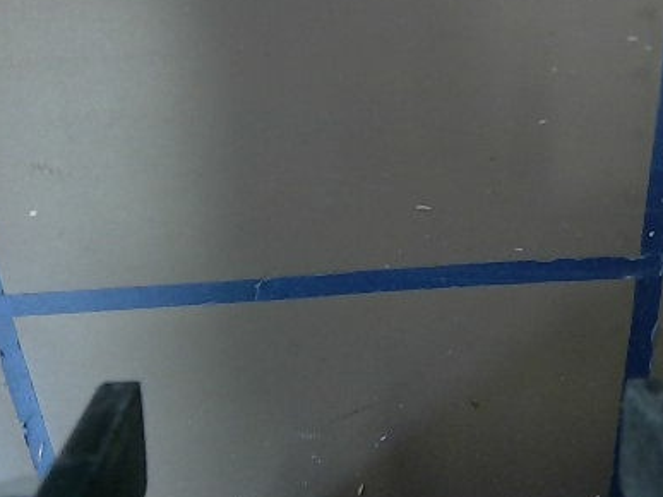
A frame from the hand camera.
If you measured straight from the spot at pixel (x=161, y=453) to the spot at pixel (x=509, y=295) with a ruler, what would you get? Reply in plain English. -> Straight-line distance, the spot at pixel (x=161, y=453) to the spot at pixel (x=509, y=295): 155 millimeters.
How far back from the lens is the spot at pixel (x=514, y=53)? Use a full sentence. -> Seen from the camera, the spot at pixel (x=514, y=53) lies at a depth of 247 millimeters.
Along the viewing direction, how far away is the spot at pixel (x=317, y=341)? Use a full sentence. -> The z-distance from the camera to the spot at pixel (x=317, y=341) is 305 millimeters.
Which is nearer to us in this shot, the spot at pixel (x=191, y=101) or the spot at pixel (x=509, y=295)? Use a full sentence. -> The nearer to the camera, of the spot at pixel (x=191, y=101) and the spot at pixel (x=509, y=295), is the spot at pixel (x=191, y=101).
